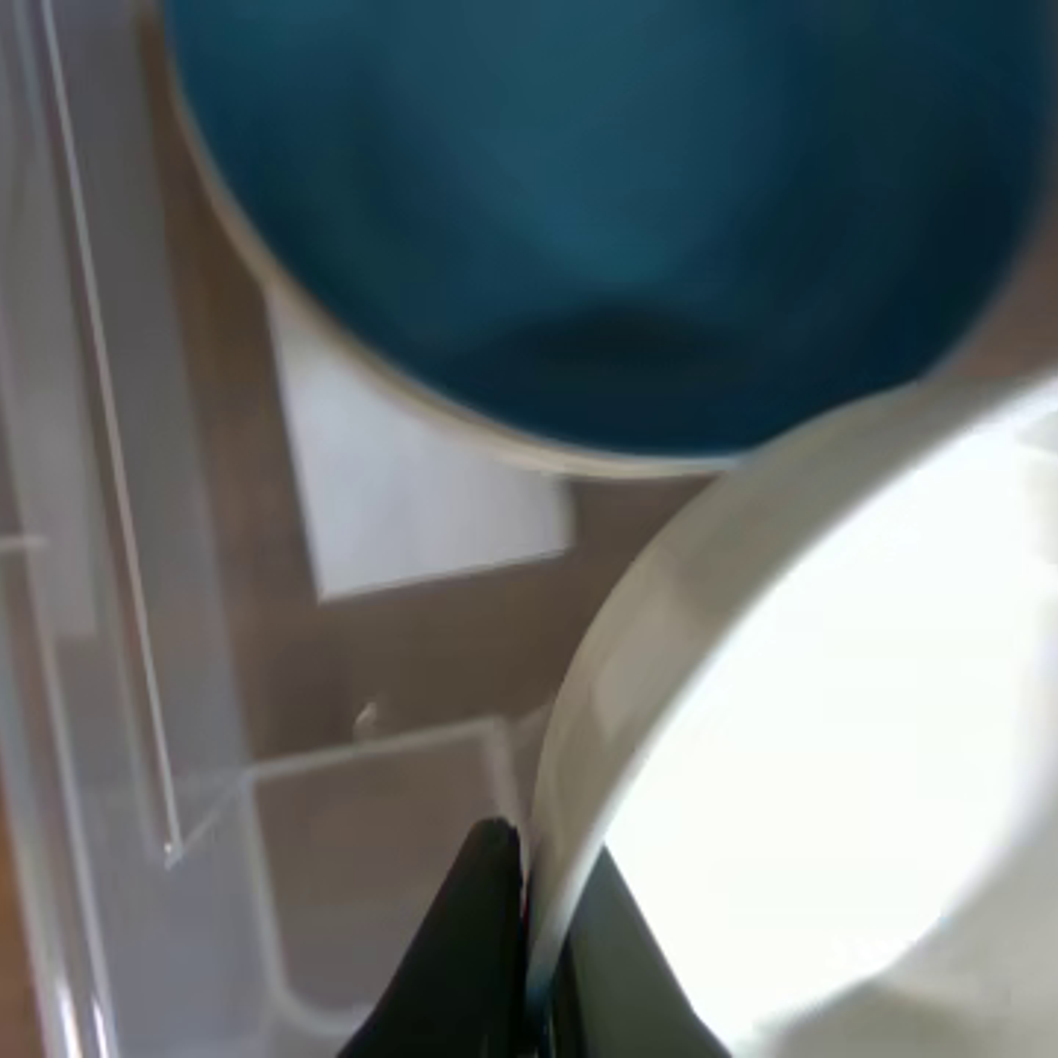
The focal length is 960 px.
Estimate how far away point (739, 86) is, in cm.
26.4
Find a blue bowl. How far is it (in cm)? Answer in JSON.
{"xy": [648, 216], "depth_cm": 26.1}
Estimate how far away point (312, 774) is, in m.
0.260
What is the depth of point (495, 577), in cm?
27.3
